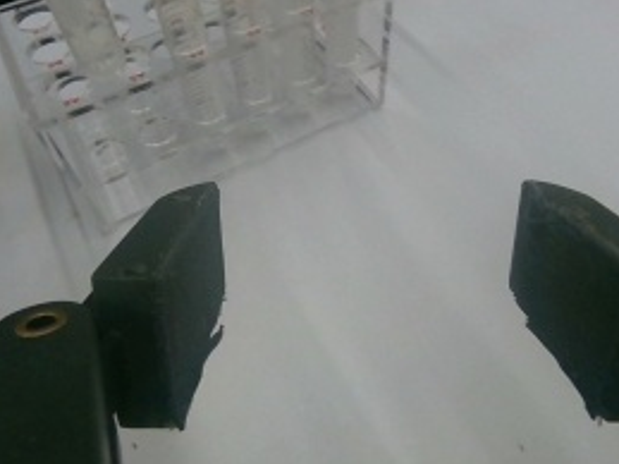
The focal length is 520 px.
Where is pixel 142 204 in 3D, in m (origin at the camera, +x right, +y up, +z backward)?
(-0.077, 0.013, -0.243)

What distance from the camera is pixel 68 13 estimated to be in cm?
18.0

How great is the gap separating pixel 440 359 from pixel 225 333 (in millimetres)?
85

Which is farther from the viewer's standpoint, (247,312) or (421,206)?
(421,206)

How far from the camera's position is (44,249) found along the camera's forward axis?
23.8 centimetres

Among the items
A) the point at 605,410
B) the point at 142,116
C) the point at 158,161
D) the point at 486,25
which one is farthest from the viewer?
the point at 486,25

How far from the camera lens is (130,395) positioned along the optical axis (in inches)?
3.02

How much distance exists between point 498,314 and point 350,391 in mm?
67

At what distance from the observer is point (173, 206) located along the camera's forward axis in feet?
0.305

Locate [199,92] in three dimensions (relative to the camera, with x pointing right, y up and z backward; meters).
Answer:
(-0.046, 0.058, -0.218)

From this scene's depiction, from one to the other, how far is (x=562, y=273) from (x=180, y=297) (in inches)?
2.43

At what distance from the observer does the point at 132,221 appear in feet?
0.790

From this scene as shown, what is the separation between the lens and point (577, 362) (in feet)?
0.267

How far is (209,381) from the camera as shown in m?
0.199

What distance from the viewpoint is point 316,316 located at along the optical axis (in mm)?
211

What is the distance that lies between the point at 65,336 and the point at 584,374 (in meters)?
0.076

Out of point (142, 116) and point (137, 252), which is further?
point (142, 116)
